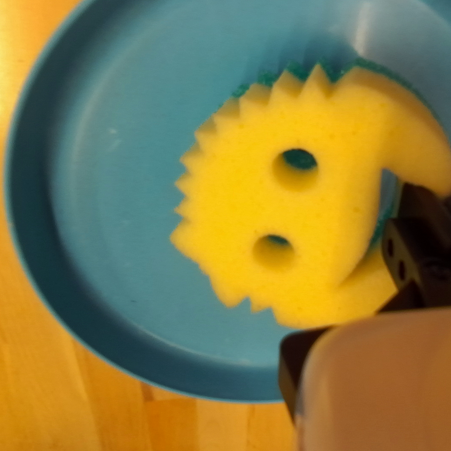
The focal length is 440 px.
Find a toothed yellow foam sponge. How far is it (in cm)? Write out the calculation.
Pixel: (297, 144)
Opposite edges: (245, 297), (376, 72)
Apparent span = √((376 − 245)² + (297 − 72)²) = 260 px
True span ≈ 8.9 cm
Distance from the camera = focal length × true span ÷ apparent span = 440 × 8.9 ÷ 260 = 15.1 cm
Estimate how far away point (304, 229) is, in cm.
15.1
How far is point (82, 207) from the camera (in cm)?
20.9
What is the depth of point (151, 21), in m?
0.17
